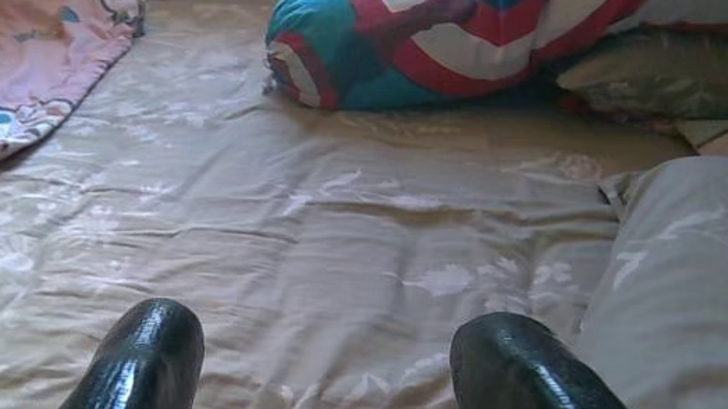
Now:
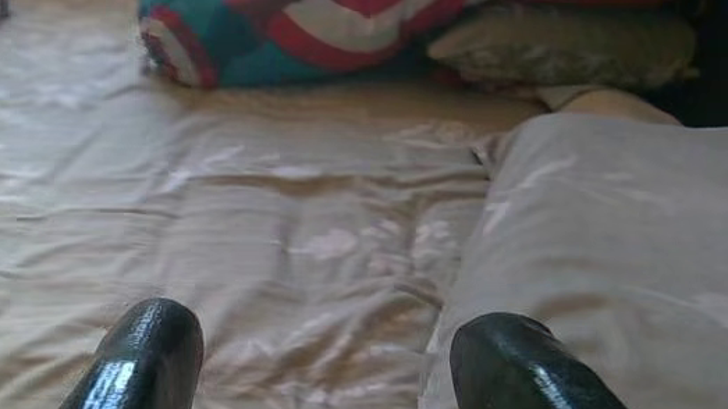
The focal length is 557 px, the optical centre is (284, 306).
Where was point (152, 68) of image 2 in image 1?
[274, 88]
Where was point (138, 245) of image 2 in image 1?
[259, 268]
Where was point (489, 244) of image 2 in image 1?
[620, 298]
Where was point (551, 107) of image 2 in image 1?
[693, 144]
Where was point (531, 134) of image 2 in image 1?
[672, 178]
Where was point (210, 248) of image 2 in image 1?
[328, 275]
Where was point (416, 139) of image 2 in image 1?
[539, 173]
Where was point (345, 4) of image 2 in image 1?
[475, 33]
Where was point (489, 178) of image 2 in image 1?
[618, 221]
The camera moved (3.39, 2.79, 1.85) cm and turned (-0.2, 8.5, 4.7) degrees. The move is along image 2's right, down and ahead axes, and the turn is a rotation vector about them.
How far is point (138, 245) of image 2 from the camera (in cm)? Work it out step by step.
Same point in image 1: (259, 268)
Lens distortion: small
With the camera's turn undone = (259, 268) rotated by (0.2, -8.5, -4.7) degrees = (172, 271)
Parallax in x = 172 - 138 = 34 px
Pixels from centre = 172 - 284 = -112 px
Depth = (focal length * move right - pixels from centre * move ahead) / parallax = (557 * 3.39 - (-112) * 1.85) / 34 = (1888.23 - (-207.2)) / 34 = 2095.43 / 34 = 61.6 cm
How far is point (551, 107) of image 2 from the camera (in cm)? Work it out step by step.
Same point in image 1: (693, 144)
Lens distortion: too large to triangulate
Depth ≈ 87.6 cm
